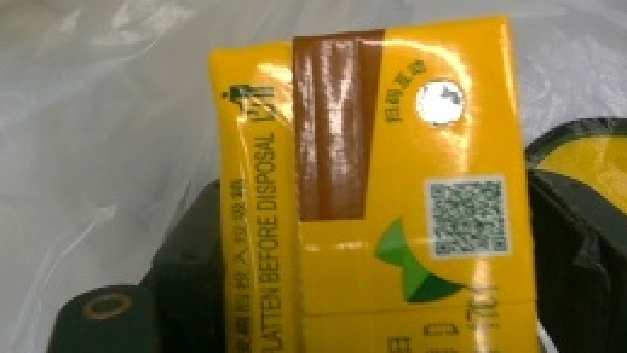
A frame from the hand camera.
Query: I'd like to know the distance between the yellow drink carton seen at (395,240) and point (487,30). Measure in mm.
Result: 29
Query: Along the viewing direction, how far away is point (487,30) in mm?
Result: 66
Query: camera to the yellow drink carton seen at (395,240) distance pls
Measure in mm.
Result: 64
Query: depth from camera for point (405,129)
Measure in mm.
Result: 66
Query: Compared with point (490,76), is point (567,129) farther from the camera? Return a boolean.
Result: true
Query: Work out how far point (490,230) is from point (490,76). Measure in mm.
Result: 20
